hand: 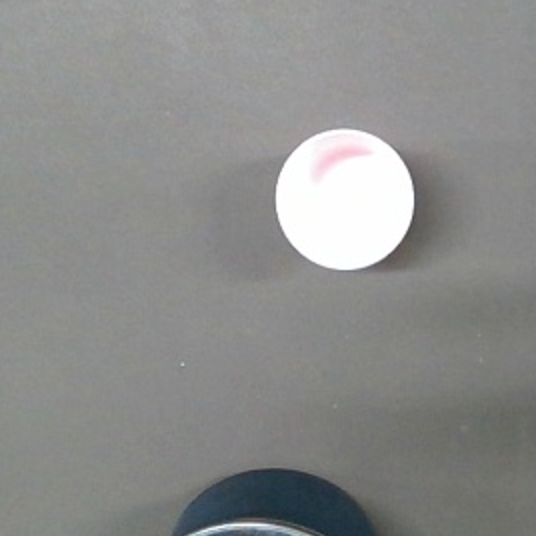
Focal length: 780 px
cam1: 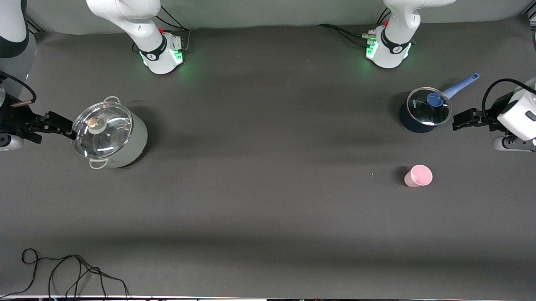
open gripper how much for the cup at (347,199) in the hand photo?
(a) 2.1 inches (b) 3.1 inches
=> b
